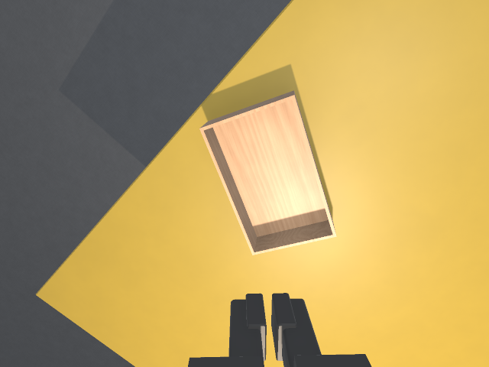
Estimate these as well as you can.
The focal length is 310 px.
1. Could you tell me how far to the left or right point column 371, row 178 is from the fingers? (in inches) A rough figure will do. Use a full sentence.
The sideways correction needed to align the end effector with point column 371, row 178 is 6 in to the right.
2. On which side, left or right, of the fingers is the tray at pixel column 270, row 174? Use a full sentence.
To line up with the tray at pixel column 270, row 174, the gripper must shift right.
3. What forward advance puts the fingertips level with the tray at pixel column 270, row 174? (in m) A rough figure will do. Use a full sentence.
In the gripper's forward direction, the gap from the tips to the tray at pixel column 270, row 174 measures 0.28 m.
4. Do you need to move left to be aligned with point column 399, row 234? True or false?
false
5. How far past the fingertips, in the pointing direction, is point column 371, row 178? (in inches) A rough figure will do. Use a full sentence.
Measured along the approach axis, the fingertips are short of point column 371, row 178 by 10 in.
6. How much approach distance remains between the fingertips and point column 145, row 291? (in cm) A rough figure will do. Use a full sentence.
In the pointing direction, the distance still to close between the jaws and point column 145, row 291 is 34 cm.
